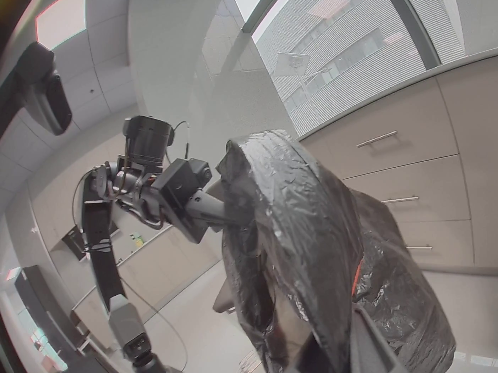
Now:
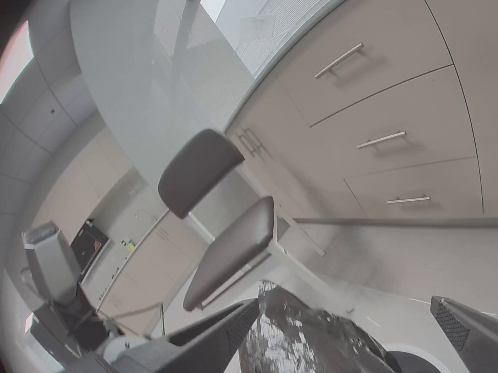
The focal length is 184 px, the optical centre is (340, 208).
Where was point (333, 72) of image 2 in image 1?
[371, 145]
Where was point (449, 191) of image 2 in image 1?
[447, 244]
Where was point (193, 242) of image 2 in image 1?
[201, 254]
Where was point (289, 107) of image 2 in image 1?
[329, 161]
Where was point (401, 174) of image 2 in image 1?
[411, 226]
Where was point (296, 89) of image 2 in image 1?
[338, 149]
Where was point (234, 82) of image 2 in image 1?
[273, 119]
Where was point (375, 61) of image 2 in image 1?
[403, 143]
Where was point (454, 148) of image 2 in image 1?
[453, 212]
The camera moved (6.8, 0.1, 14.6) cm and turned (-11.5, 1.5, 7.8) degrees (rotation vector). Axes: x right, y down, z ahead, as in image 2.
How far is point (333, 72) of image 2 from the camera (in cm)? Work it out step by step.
Same point in image 1: (371, 145)
Lens distortion: too large to triangulate
Depth ≈ 39.7 cm
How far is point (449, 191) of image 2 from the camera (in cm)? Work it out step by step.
Same point in image 1: (447, 244)
Lens distortion: too large to triangulate
Depth ≈ 49.3 cm
